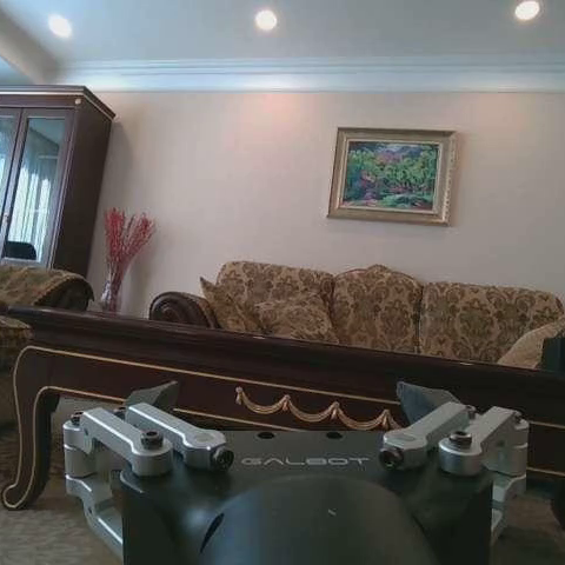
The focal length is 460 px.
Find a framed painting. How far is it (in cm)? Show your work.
Location: (393, 173)
Edge pixels: (333, 170), (452, 178)
Span in pixels = √((452 - 333)² + (178 - 170)²) = 119 px
Actual span ≈ 80.4 cm
Distance = focal length · actual span / span in pixels = 460 · 80.4 / 119 = 310.8 cm
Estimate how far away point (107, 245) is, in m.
3.376
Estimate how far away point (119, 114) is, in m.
3.755
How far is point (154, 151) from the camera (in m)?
3.638
